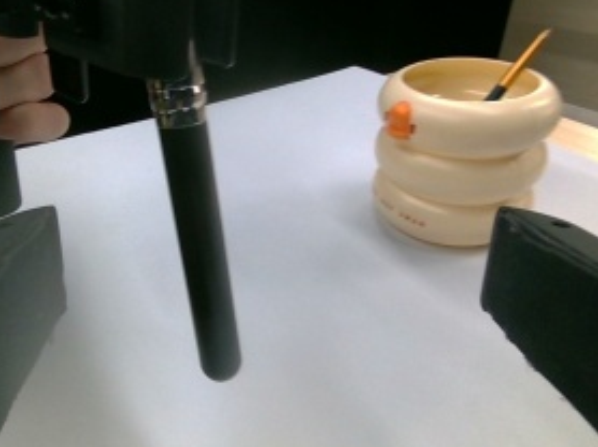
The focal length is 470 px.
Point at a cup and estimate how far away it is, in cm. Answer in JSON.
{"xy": [461, 155], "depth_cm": 26.2}
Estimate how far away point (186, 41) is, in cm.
9.2
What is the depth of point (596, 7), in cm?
124.7
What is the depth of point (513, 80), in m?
0.289
